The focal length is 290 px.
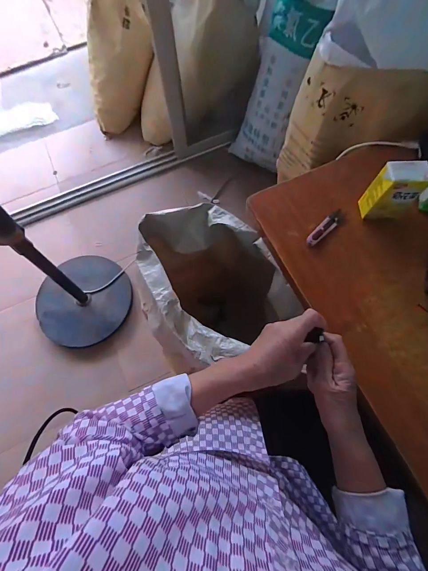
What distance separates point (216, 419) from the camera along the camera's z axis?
0.510 metres

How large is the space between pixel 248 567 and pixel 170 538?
0.063m

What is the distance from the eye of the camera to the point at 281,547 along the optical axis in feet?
0.805

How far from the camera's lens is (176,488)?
23.2cm

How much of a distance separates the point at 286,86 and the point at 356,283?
826mm

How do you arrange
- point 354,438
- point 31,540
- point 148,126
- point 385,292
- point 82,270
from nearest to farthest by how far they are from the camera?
point 31,540 < point 354,438 < point 385,292 < point 82,270 < point 148,126

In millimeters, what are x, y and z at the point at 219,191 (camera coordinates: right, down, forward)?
(26, -412, 1273)

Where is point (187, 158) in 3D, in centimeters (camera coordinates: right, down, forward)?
(-12.1, -57.3, 130.8)

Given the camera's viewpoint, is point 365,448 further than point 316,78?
No

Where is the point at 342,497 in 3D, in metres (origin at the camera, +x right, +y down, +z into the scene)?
(0.159, 0.263, 0.359)

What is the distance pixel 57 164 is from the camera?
1.357 metres

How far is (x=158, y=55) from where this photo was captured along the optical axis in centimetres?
92.5

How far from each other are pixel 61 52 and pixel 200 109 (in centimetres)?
106.8

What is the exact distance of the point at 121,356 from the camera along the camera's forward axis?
103.7cm

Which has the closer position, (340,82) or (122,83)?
(340,82)

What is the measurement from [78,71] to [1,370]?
62.58 inches

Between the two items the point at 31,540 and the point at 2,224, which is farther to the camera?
the point at 2,224

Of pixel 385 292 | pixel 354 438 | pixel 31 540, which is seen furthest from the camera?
pixel 385 292

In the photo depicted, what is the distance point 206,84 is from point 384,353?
1.154 metres

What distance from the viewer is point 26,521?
0.180m

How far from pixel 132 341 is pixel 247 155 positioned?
87.9cm

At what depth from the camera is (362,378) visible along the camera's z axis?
0.456 meters

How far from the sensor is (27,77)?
1.464 meters
